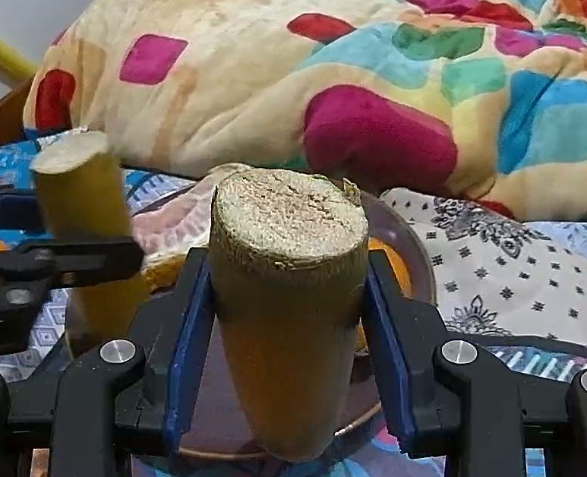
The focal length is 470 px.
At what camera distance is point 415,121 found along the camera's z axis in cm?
41.9

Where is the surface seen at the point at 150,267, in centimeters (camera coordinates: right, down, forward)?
(-7.9, 1.8, 25.3)

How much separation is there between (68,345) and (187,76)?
0.413m

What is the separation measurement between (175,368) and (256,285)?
25 millimetres

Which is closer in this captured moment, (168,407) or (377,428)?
(168,407)

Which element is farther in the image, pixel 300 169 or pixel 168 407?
pixel 300 169

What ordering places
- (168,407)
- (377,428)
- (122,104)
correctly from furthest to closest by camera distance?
(122,104)
(377,428)
(168,407)

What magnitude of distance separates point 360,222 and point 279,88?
0.402 m

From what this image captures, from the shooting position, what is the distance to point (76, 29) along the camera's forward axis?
0.663 meters

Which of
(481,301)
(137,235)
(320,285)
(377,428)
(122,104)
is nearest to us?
(320,285)

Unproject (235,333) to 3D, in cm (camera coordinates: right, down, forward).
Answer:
(-1.3, 2.3, 10.8)

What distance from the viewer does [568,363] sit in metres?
0.205

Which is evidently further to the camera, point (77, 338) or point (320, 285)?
point (77, 338)

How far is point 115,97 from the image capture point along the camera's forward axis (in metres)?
0.581

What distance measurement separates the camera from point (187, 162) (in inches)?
20.05

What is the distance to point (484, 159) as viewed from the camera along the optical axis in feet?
1.413

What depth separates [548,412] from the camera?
6.8 cm

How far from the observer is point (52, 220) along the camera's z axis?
166 millimetres

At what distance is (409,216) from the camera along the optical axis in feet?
1.204

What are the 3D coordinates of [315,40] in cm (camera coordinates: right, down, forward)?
(2.9, -24.9, 55.8)

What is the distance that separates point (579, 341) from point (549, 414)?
18.2 centimetres

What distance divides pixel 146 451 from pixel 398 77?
1.576ft
